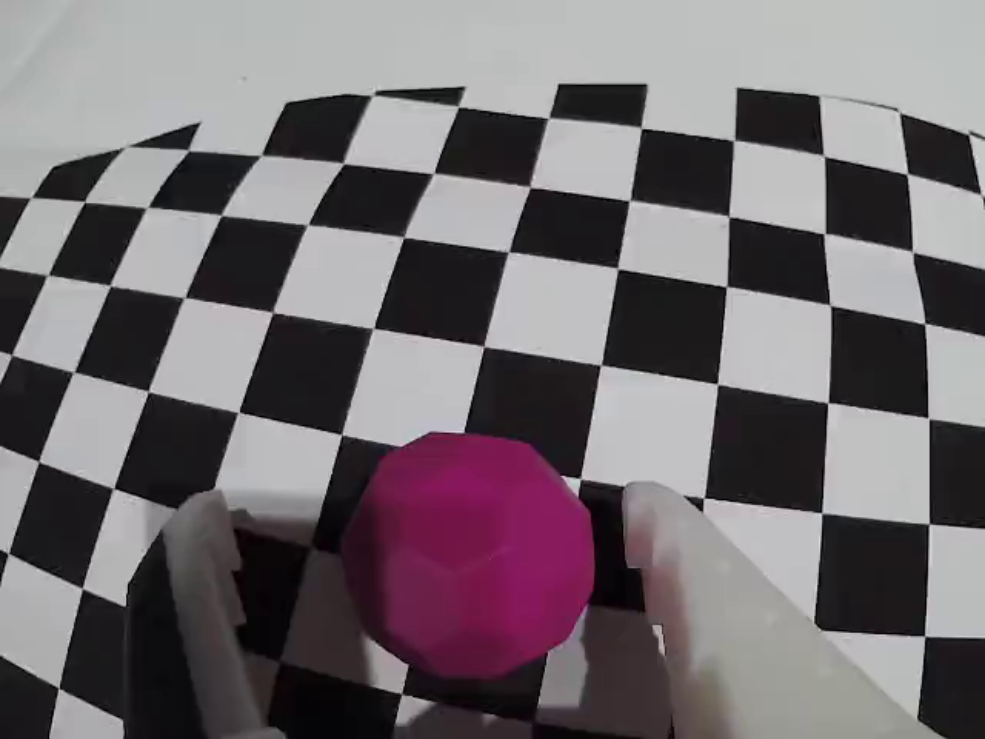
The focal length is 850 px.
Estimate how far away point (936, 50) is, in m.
0.192
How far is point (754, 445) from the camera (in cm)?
13.5
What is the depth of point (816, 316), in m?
0.148
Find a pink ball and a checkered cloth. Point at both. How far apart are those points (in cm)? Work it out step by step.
Pink ball: at (470, 558), depth ≈ 9.6 cm
Checkered cloth: at (713, 293), depth ≈ 15.0 cm
Offset across the image ≈ 5.2 cm
Depth offset = 15.0 − 9.6 = 5.4 cm
Total distance = √(offset across the image² + depth offset²) = √(5.2² + 5.4²) = 7.5 cm
